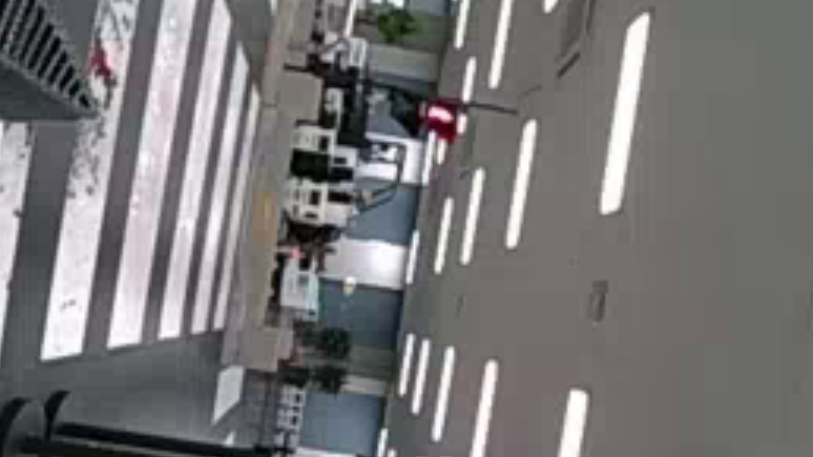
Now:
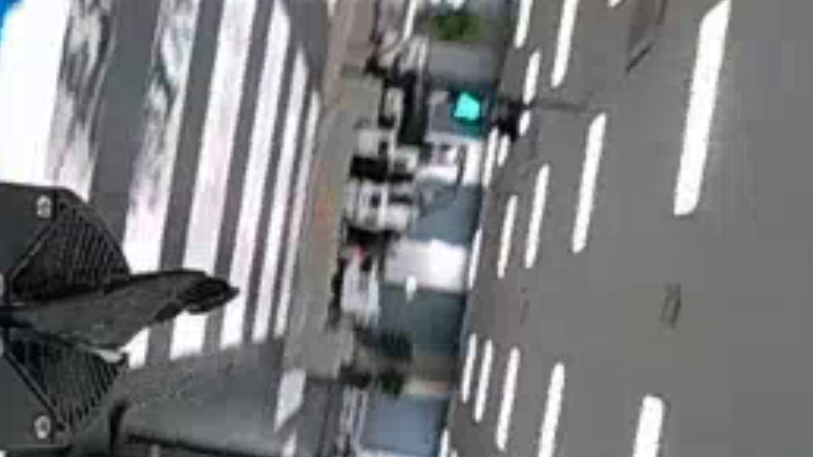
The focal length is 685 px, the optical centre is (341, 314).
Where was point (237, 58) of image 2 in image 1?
[178, 49]
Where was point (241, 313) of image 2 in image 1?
[180, 305]
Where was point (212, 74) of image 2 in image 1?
[152, 65]
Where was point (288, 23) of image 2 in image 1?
[229, 17]
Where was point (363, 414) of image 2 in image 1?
[302, 410]
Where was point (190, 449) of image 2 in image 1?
[127, 437]
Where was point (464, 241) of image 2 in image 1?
[404, 238]
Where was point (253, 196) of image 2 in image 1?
[193, 189]
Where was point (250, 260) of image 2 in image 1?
[189, 252]
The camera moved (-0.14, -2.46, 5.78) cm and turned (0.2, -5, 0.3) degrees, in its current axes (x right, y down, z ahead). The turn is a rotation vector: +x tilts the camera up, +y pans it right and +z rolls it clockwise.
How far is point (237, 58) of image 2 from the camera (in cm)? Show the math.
Same point in image 1: (178, 49)
Lens distortion: small
Without the rotation = (178, 49) rotated by (-0.2, 5, -0.3) degrees = (239, 57)
Shift in x = 239 - 237 = 2 px, too small to triangulate
Estimated depth ≈ 339.5 cm
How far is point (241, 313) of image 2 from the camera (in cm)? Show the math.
Same point in image 1: (180, 305)
Lens distortion: small
Without the rotation = (180, 305) rotated by (-0.2, 5, -0.3) degrees = (242, 308)
Shift in y = 308 - 313 = -5 px, too small to triangulate
Estimated depth ≈ 428.0 cm
